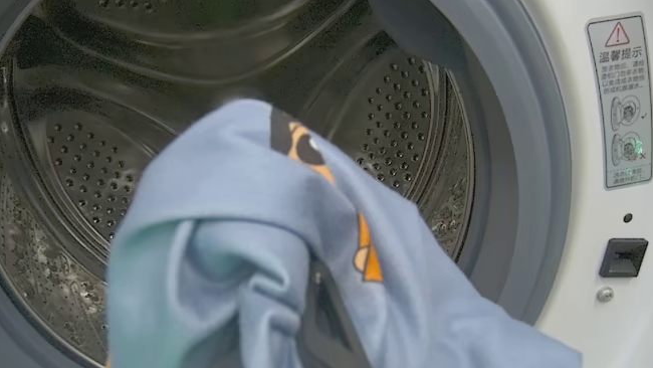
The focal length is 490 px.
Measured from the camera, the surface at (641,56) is 0.222 meters away.
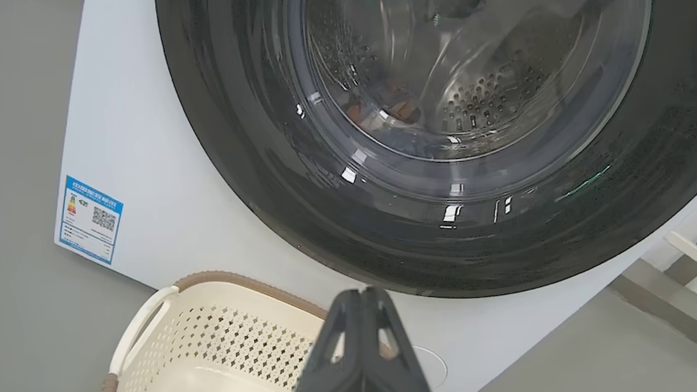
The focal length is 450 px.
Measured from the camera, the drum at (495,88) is 0.427 meters away.
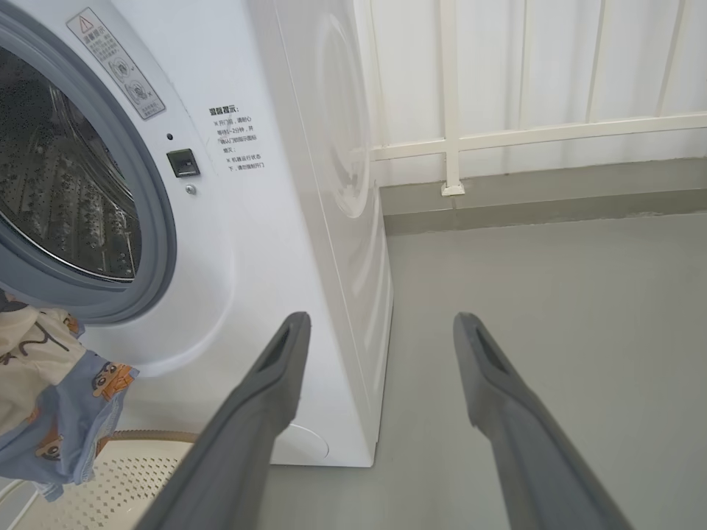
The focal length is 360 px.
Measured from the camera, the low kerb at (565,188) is 0.991 meters away.
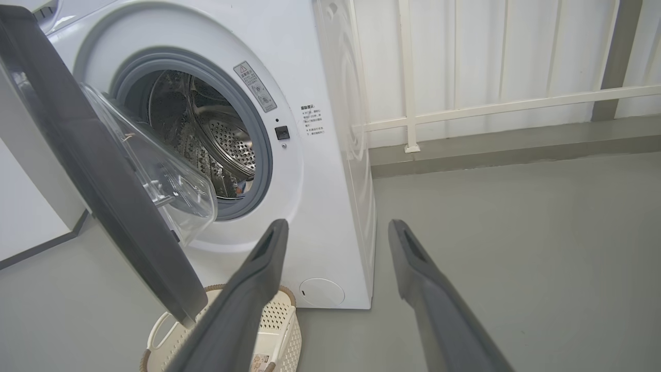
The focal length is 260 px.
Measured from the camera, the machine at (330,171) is 0.428 meters away.
